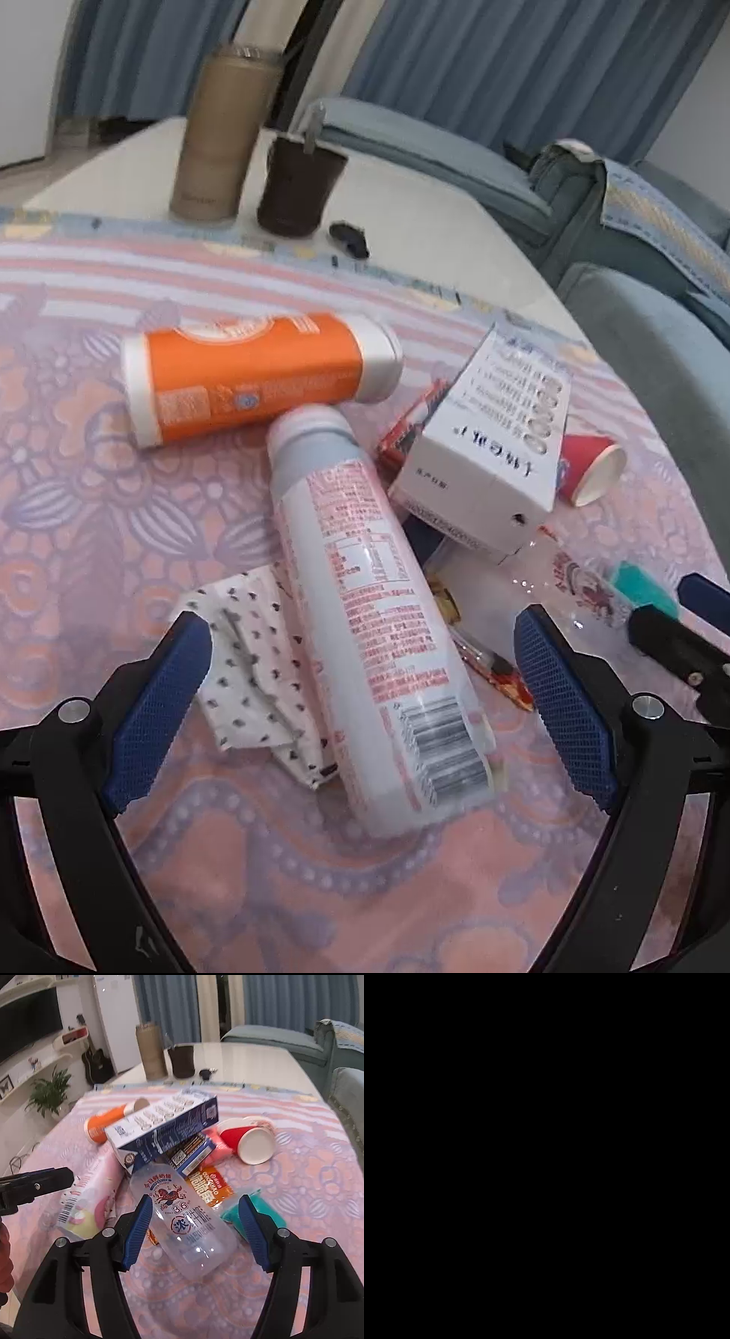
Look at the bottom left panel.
[request] i need the depth for the red paper cup @ [250, 1142]
Answer in cm. No need to be exact. Spell it out.
[reply] Twenty centimetres.
[request] How far away does the spot at pixel [283, 1025] sit from the point where this was shot in cm? No need to be exact. Spell it out.
[reply] One hundred twenty-nine centimetres.
[request] What's the distance to the orange snack wrapper @ [208, 1189] from the camera position in cm? No need to be exact. Spell it out.
[reply] Twenty centimetres.
[request] what depth is the spot at pixel [100, 1079] at
Answer in cm. No need to be exact. Spell it out.
[reply] One hundred eighty-seven centimetres.
[request] Please compute the straight-line distance between the spot at pixel [296, 1151] and the spot at pixel [283, 1025]. Answer in cm. No need to be exact. Spell it out.
[reply] Two hundred ten centimetres.
